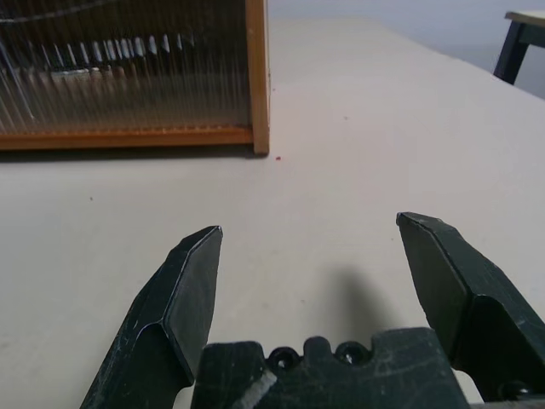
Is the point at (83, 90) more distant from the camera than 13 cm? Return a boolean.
True
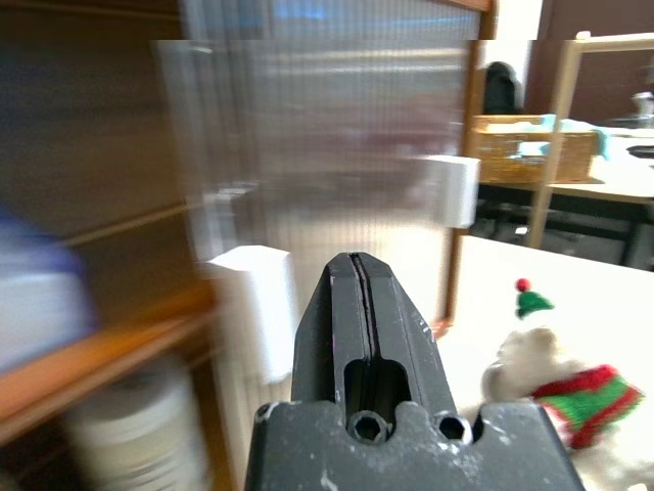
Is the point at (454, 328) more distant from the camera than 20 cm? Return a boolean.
True
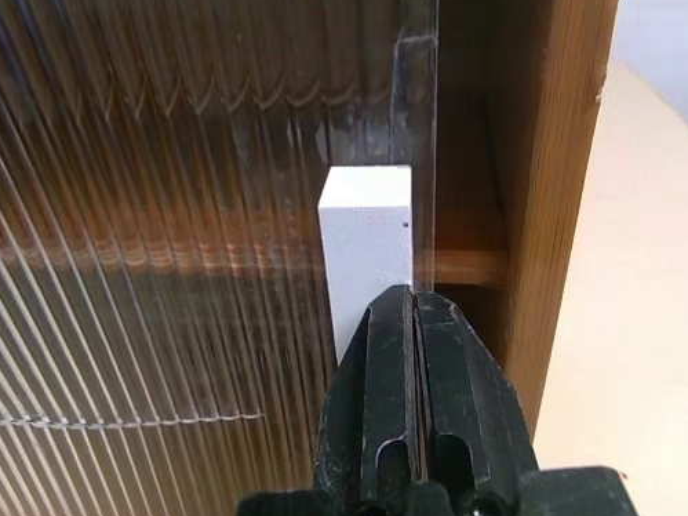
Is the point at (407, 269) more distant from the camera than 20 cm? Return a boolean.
False
